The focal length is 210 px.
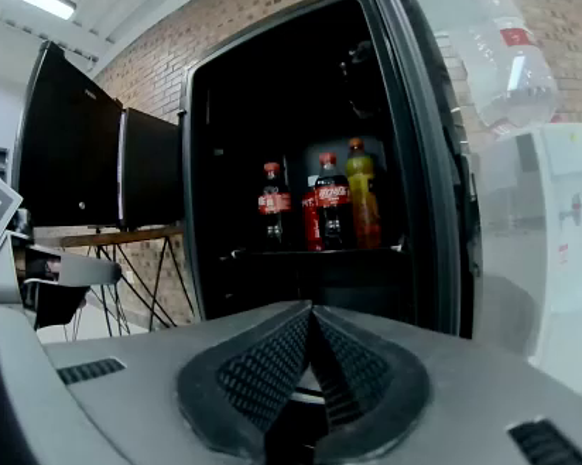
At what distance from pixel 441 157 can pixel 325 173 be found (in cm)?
25.5

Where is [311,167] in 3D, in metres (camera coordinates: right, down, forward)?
(0.051, -0.168, 0.532)

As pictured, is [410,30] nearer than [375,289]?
Yes

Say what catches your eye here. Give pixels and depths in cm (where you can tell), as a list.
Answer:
- white dispenser [558,238]
- yellow-orange soda bottle [359,195]: 42.6 cm

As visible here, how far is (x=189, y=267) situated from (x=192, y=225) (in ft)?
0.24

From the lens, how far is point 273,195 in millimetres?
378

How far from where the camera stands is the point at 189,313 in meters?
1.26

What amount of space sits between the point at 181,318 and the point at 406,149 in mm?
1538

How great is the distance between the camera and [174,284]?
1280 millimetres

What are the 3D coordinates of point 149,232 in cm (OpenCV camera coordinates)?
(-46.8, 1.1, 65.4)

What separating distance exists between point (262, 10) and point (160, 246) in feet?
5.03

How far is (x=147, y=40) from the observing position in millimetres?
1218

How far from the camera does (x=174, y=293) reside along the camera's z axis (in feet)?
4.24

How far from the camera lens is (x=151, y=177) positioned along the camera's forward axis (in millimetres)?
810

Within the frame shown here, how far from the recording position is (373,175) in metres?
0.42

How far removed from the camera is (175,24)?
106.9cm

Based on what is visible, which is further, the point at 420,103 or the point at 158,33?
the point at 158,33

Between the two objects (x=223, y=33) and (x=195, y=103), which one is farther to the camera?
(x=223, y=33)
